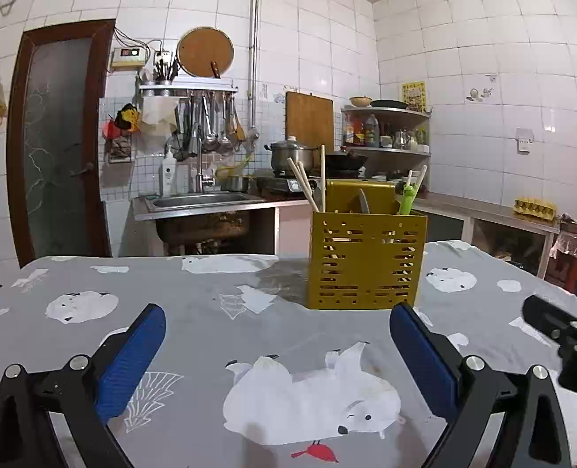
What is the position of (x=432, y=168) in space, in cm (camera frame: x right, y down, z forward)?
(118.5, -53.1, 197.0)

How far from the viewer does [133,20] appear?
1.052m

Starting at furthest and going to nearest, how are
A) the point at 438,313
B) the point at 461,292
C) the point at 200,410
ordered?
the point at 461,292, the point at 438,313, the point at 200,410

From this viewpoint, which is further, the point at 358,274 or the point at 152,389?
the point at 358,274

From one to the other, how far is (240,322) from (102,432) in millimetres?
281

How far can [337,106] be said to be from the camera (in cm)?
201.5

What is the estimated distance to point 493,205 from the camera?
148.4cm

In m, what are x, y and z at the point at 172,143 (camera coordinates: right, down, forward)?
(-0.654, -0.514, 1.391)

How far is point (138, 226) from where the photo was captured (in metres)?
1.413

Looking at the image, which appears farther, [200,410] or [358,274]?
[358,274]

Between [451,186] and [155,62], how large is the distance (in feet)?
7.278

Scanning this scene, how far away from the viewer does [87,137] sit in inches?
44.70

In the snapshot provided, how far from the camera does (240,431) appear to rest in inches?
6.41

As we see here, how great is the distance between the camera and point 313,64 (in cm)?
180.5

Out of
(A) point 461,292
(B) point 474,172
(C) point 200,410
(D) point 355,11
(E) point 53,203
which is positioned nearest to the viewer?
(C) point 200,410

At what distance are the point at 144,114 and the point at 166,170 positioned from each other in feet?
1.134

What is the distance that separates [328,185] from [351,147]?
1808 millimetres

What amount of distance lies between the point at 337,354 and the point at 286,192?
1156 mm

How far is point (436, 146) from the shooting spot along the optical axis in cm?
190.2

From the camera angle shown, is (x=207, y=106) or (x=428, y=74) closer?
(x=207, y=106)

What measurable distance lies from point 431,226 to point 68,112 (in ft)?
7.340

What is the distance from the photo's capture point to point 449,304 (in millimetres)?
341

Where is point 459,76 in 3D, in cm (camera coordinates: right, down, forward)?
(135.7, -121.6, 155.7)
